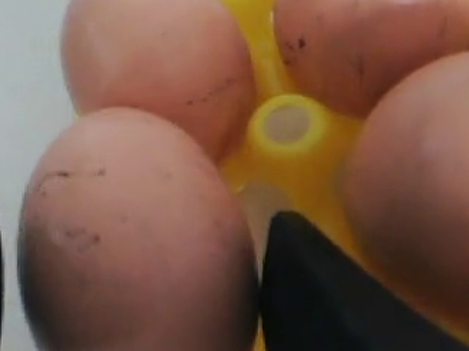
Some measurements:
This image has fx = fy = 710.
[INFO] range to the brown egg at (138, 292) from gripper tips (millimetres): 18
